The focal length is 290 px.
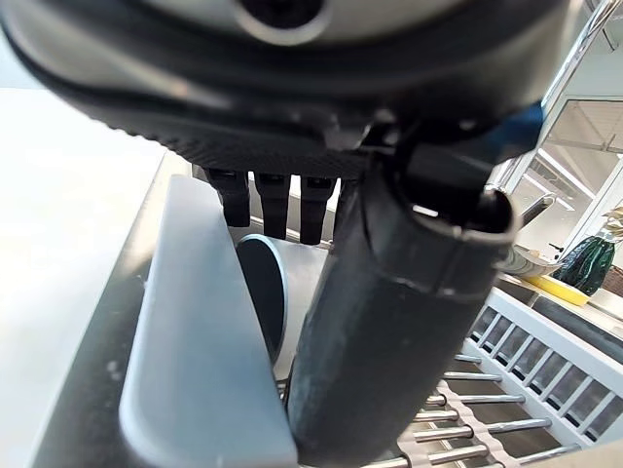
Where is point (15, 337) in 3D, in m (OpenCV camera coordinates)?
(-0.095, 0.028, 0.089)

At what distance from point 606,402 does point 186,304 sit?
1.169ft

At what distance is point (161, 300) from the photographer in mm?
76

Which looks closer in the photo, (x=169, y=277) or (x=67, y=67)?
(x=67, y=67)

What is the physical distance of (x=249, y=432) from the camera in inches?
2.35

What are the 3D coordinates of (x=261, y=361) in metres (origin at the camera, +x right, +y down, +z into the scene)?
(-0.016, 0.030, 0.076)

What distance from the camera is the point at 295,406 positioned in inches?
2.69

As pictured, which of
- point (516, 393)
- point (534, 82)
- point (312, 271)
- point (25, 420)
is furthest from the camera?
point (516, 393)

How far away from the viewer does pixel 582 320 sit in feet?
1.758

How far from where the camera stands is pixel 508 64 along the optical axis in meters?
0.045

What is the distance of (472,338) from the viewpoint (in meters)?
0.369

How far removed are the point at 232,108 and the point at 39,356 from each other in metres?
0.095

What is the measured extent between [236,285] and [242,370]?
33mm

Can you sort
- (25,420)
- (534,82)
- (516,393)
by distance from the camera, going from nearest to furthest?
(534,82)
(25,420)
(516,393)

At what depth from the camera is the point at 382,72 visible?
0.149ft

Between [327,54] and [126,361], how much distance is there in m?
0.081

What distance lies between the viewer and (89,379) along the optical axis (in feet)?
0.218

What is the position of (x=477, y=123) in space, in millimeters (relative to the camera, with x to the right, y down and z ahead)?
(27, -21, 52)

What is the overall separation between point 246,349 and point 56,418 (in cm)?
3.9

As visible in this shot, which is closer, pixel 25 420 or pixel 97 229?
pixel 25 420

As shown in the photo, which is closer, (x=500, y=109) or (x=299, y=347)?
(x=500, y=109)

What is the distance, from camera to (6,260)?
11.6 cm

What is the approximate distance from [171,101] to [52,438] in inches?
2.63
